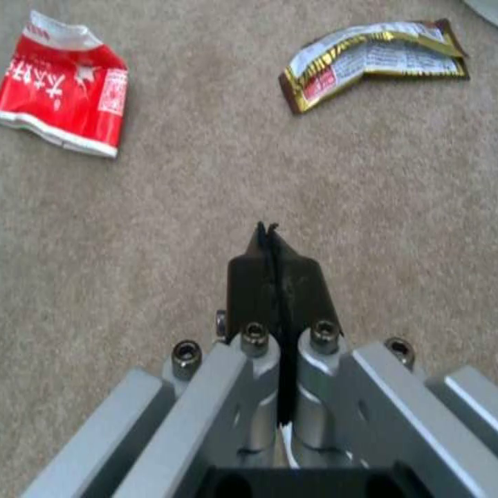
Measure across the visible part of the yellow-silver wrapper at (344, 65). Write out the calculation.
Actual span ≈ 19.0 cm
Edge pixels: (279, 80), (457, 42)
Apparent span = √((457 − 279)² + (80 − 42)²) = 182 px
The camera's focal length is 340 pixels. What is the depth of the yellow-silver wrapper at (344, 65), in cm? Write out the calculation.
Distance = focal length × actual span / apparent span = 340 × 19.0 / 182 = 35.5 cm
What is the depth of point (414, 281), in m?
0.266
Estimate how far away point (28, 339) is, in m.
0.273
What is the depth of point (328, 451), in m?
0.097
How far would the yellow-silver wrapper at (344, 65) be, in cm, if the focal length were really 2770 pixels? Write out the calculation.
Distance = focal length × actual span / apparent span = 2770 × 19.0 / 182 = 289.2 cm
